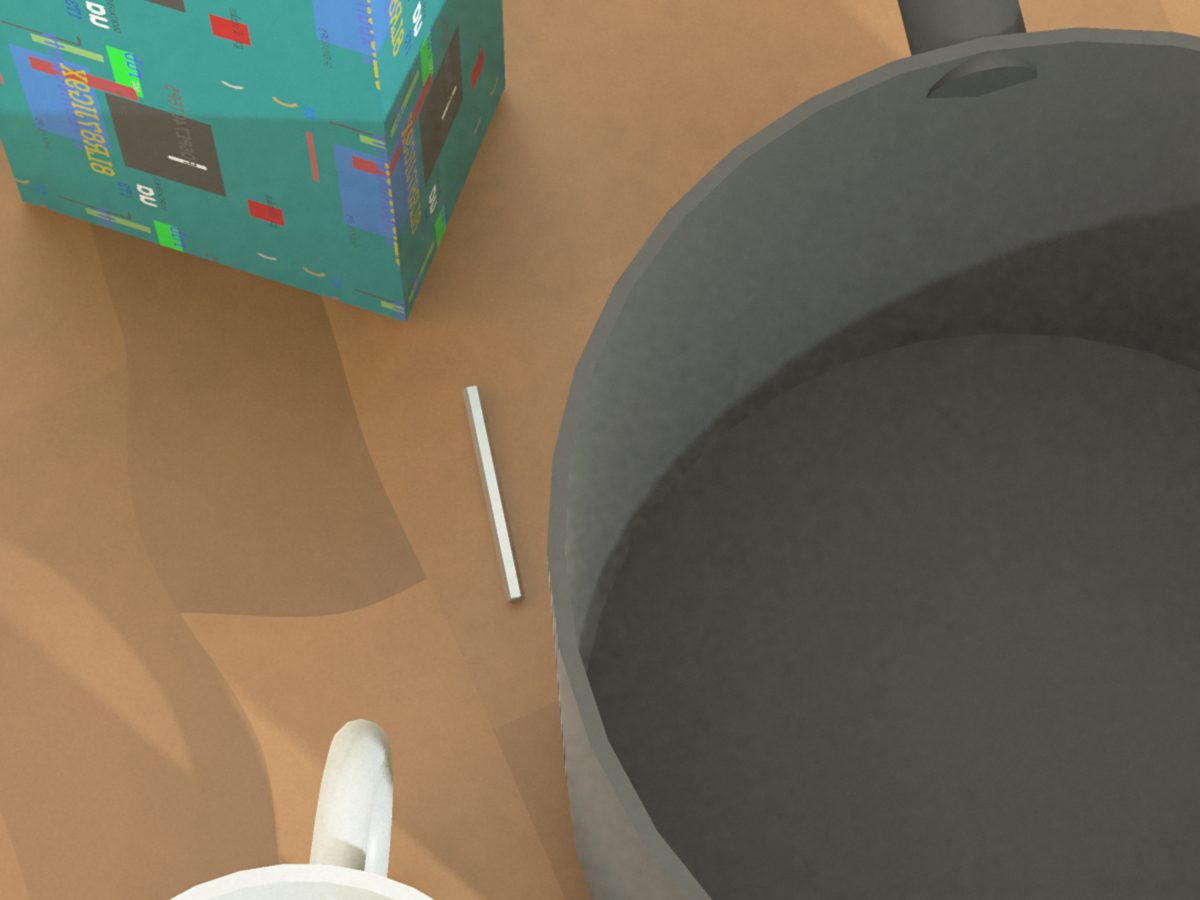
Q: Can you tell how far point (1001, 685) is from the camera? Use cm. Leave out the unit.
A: 58
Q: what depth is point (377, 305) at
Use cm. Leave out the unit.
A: 61
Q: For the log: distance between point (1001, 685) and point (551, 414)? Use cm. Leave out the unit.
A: 11
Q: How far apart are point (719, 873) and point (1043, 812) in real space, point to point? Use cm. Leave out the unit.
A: 7
